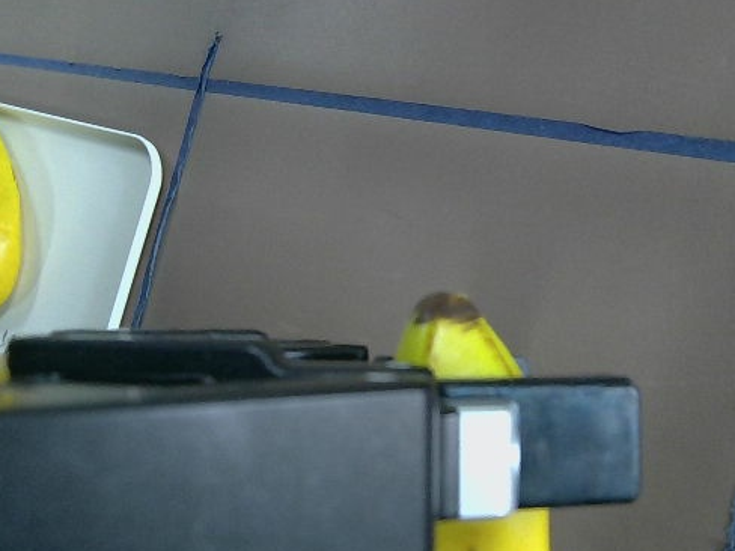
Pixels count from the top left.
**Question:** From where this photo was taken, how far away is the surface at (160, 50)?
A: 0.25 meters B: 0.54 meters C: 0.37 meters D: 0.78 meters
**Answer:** B

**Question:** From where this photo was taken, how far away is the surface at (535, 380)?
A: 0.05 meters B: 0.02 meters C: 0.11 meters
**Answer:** C

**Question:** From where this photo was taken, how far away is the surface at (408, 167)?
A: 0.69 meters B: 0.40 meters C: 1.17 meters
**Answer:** B

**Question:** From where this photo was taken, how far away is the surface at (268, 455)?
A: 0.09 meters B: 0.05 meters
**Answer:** A

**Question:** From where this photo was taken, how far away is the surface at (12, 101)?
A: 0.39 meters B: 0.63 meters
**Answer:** B

